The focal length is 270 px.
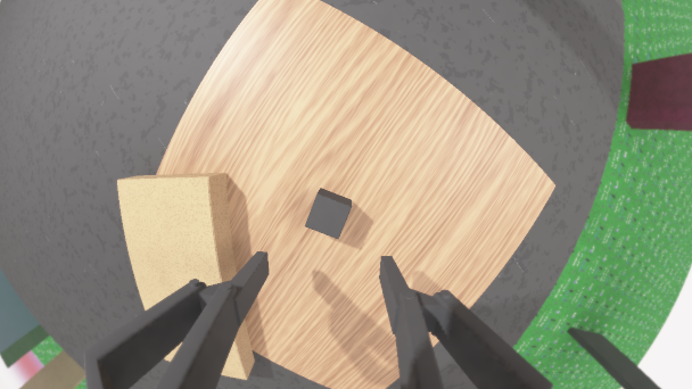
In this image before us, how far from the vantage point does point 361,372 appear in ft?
0.655

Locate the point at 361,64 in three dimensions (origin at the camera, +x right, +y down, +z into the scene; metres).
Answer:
(0.010, -0.083, 0.157)

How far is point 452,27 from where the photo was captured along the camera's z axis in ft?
0.496

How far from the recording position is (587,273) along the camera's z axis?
1.104 m

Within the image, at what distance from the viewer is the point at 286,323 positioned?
19.0 centimetres

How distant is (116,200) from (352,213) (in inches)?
8.05

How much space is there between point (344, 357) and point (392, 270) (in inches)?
5.04

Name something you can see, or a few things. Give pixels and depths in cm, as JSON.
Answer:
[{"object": "cube", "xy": [329, 213], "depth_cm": 15.2}, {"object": "box", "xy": [181, 242], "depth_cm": 15.1}]

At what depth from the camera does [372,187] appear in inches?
6.72

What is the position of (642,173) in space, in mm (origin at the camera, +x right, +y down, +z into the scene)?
(1986, -133, 991)

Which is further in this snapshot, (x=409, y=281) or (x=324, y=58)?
(x=409, y=281)

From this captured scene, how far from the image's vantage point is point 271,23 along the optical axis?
15.1 centimetres

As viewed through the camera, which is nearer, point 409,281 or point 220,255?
point 220,255

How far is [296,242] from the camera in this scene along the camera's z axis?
178 millimetres

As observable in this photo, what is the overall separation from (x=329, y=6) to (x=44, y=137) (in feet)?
1.127

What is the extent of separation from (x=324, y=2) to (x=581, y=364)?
2.717 metres

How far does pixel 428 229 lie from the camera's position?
17.6 cm
